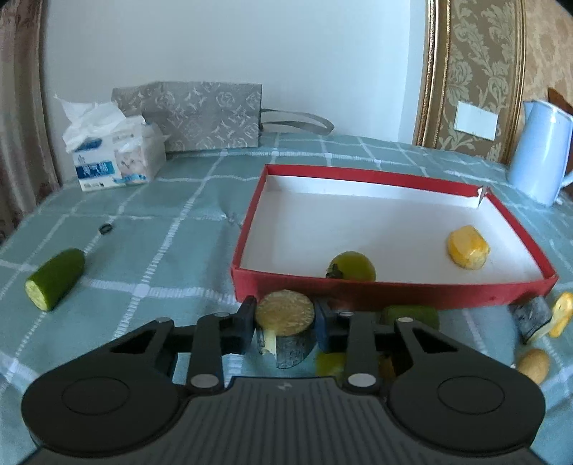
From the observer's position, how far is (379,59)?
0.603 metres

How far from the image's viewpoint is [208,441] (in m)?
0.040

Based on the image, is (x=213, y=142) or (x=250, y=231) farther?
(x=213, y=142)

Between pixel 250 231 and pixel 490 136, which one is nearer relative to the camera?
pixel 250 231

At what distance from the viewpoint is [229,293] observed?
0.196 meters

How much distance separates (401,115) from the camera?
0.695m

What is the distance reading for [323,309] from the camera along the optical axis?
0.119 m

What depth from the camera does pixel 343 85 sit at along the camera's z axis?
2.149 feet

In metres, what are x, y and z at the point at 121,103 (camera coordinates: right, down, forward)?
(-0.302, -0.250, 0.382)

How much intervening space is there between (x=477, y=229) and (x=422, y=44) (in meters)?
0.566

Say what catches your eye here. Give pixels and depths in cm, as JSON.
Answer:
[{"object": "worktop", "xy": [161, 232], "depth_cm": 25.5}, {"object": "red tray", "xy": [358, 289], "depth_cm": 16.7}, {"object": "dark-skinned eggplant chunk", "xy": [284, 315], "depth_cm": 12.4}]

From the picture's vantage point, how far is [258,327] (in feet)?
0.411

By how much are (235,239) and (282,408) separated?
0.207 meters

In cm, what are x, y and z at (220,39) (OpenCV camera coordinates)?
(-17.8, -55.0, 57.3)

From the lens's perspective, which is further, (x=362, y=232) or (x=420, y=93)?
(x=420, y=93)

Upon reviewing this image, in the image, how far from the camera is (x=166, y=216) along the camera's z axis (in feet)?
0.917

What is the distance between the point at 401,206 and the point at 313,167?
4.72 inches

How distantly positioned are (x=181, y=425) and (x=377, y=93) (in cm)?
82.7
